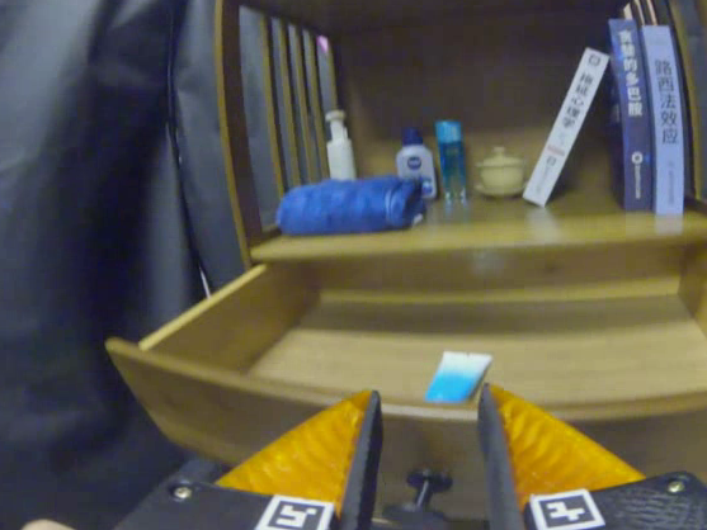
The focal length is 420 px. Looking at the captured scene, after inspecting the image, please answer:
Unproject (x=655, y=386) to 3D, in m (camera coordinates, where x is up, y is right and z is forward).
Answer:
(-0.133, 0.260, 0.284)

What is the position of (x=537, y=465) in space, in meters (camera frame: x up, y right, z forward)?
(-0.060, 0.043, 0.086)

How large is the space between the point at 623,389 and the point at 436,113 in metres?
0.592

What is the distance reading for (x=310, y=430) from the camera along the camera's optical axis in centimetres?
11.6

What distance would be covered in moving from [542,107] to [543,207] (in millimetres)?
251

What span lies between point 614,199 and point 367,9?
50.0cm

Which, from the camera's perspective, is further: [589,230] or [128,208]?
[128,208]

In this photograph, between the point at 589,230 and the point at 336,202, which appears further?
the point at 336,202

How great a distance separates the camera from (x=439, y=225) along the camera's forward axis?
486mm

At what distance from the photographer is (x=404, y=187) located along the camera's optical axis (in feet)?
1.653

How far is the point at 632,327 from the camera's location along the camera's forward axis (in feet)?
1.229

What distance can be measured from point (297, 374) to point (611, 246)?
13.57 inches

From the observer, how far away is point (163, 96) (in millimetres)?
760

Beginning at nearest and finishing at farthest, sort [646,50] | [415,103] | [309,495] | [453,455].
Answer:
[309,495] → [453,455] → [646,50] → [415,103]

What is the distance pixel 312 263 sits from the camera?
0.571 m

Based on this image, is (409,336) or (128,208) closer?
(409,336)

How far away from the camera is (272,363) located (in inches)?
17.74

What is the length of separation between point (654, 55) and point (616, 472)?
0.470m

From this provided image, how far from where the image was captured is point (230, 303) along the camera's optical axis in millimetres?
420

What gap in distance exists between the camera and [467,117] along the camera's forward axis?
65.9cm

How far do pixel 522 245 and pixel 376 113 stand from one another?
0.481 metres

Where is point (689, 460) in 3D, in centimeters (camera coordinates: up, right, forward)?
(-13.5, 17.7, 15.0)

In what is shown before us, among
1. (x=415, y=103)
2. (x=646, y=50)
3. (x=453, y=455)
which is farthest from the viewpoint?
(x=415, y=103)
